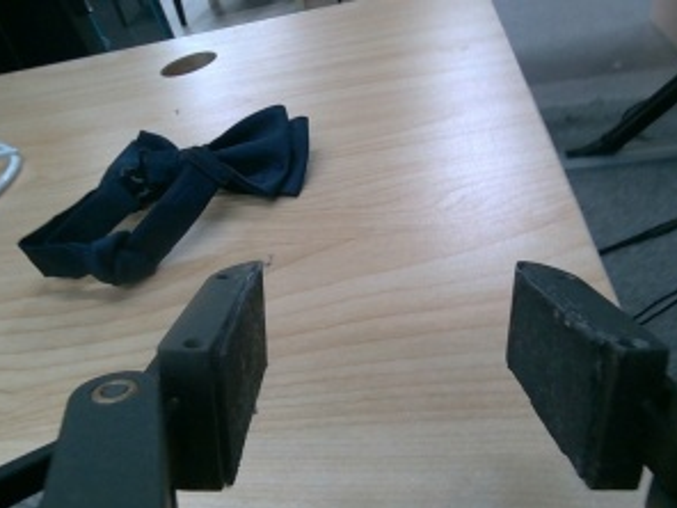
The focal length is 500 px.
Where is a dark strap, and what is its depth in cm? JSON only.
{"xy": [250, 163], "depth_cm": 24.4}
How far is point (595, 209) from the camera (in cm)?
111.6
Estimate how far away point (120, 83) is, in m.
0.419
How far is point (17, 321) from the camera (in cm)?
21.2
